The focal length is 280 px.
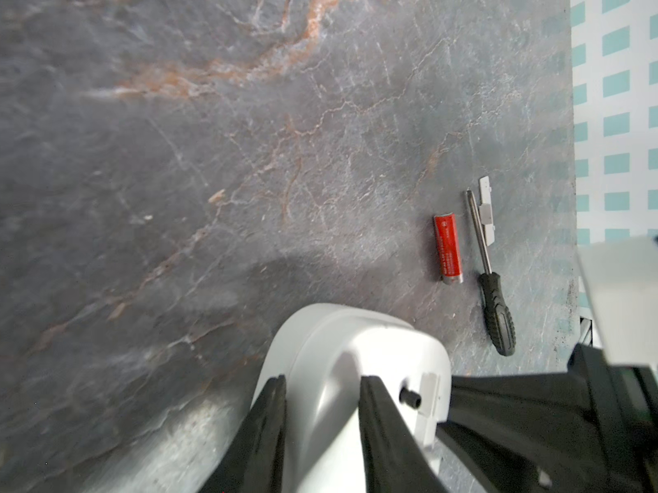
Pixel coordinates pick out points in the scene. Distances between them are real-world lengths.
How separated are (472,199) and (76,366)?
25.1cm

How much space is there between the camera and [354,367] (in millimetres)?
99

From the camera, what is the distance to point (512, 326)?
0.247m

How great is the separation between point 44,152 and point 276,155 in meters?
0.073

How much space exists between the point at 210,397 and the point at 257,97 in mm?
113

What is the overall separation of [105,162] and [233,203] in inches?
1.62

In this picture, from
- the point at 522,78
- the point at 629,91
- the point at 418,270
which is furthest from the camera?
the point at 629,91

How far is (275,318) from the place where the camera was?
121mm

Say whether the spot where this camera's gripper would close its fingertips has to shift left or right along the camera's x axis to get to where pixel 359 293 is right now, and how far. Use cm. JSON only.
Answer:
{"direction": "right", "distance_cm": 2.0}

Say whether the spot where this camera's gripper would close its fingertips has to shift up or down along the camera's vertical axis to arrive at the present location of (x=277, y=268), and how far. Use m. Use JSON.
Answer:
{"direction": "up", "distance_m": 0.039}

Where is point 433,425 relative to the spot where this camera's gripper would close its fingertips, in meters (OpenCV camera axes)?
(0.053, 0.032, 0.040)

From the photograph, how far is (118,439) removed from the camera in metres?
0.087

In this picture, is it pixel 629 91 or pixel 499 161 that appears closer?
pixel 499 161

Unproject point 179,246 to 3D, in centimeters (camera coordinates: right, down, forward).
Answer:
(-5.3, 0.0, 9.6)

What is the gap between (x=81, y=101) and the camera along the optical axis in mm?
78

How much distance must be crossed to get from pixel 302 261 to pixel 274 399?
6.0cm

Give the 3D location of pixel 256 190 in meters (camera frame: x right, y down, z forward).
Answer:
(-0.030, -0.022, 0.114)

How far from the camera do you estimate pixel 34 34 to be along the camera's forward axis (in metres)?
0.071

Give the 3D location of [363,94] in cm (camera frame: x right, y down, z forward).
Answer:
(1.9, -7.9, 15.1)

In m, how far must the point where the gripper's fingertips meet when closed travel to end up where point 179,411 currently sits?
0.051

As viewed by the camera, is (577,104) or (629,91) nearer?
(629,91)

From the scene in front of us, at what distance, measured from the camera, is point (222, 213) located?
0.105 m

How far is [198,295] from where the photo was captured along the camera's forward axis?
101mm

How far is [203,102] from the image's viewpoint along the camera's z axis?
9.9 centimetres

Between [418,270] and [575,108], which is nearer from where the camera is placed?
[418,270]

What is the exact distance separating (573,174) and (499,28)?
31.4cm

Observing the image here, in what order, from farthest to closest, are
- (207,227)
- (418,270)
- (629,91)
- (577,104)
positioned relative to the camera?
1. (577,104)
2. (629,91)
3. (418,270)
4. (207,227)
